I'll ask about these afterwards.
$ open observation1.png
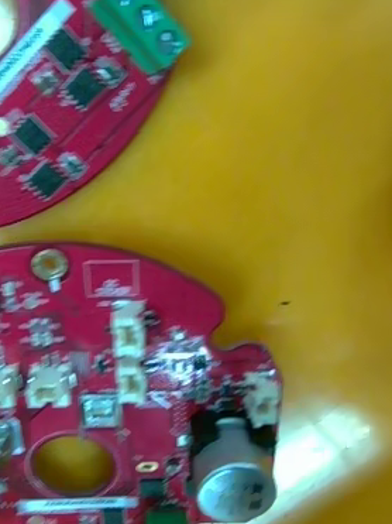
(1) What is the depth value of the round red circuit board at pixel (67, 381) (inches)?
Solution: Roughly 4.2 inches
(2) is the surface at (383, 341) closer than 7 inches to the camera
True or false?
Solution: True
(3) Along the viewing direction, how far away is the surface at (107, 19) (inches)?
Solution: Roughly 3.8 inches
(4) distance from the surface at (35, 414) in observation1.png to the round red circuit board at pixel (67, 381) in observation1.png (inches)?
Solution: Roughly 0.5 inches
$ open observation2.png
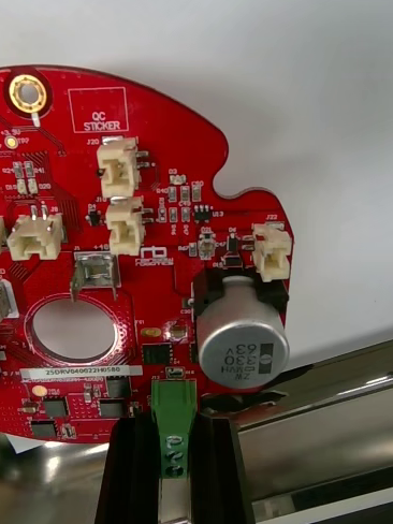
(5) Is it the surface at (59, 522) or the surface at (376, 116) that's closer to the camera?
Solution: The surface at (376, 116)
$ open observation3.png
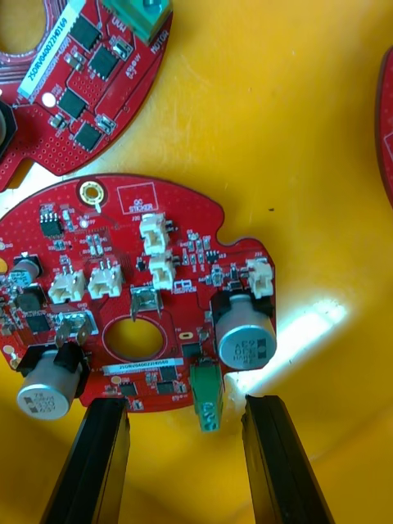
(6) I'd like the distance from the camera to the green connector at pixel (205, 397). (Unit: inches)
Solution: Roughly 4.0 inches
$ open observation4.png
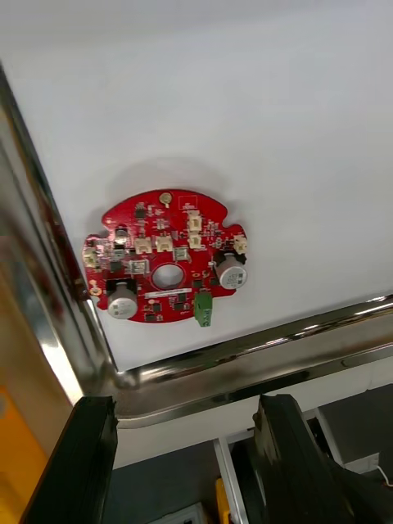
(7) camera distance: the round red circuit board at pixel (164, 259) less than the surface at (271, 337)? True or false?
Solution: True
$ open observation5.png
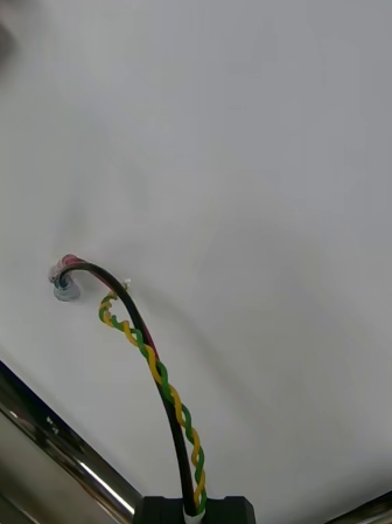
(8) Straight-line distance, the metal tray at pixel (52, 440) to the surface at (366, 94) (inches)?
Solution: Roughly 6.3 inches
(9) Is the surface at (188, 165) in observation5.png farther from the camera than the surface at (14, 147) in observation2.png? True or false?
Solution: True
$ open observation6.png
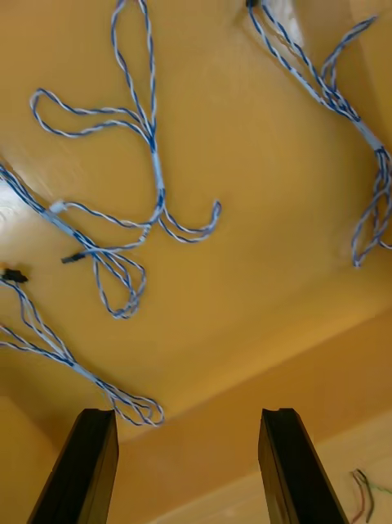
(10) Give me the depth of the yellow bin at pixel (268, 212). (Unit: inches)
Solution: Roughly 7.6 inches
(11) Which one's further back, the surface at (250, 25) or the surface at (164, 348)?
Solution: The surface at (164, 348)
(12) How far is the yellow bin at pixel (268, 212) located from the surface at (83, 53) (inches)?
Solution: Roughly 5.2 inches
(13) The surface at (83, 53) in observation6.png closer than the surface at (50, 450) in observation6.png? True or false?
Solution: True
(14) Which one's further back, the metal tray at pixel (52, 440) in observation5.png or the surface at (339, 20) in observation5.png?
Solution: The metal tray at pixel (52, 440) in observation5.png
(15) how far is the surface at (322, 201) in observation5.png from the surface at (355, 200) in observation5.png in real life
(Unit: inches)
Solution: Roughly 0.4 inches
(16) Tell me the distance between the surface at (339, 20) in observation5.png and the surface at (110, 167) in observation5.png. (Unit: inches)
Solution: Roughly 2.9 inches
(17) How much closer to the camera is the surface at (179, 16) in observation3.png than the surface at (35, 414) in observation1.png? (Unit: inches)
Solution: 1.3 inches
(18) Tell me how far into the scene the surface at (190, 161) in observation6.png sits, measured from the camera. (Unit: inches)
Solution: Roughly 7.1 inches
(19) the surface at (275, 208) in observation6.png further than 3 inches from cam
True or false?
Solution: True
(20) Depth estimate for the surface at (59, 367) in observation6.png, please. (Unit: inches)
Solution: Roughly 8.7 inches
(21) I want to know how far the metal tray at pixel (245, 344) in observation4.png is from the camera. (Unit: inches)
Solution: Roughly 9.0 inches
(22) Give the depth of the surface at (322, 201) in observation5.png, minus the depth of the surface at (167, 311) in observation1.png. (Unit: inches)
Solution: 1.2 inches
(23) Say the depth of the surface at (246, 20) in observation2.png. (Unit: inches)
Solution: Roughly 3.5 inches
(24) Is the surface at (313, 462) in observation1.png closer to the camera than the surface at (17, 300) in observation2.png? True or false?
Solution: False
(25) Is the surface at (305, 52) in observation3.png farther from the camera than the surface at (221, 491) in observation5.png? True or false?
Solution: False
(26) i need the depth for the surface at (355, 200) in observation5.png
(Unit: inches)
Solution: Roughly 5.3 inches
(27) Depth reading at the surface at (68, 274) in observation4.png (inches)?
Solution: Roughly 7.2 inches
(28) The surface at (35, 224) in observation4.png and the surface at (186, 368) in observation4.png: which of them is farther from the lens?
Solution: The surface at (186, 368) in observation4.png
